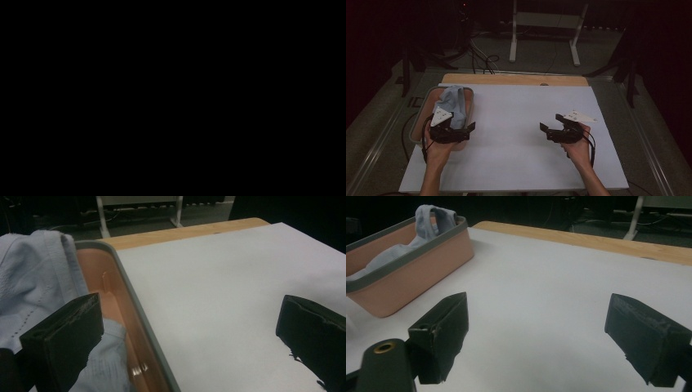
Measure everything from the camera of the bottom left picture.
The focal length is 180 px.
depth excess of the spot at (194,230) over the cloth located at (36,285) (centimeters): 34.9
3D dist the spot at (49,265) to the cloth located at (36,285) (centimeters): 3.3
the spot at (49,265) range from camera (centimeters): 17.5
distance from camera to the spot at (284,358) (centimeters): 24.3
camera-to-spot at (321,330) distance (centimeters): 6.6
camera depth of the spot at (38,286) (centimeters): 18.9
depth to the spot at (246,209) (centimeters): 129.2
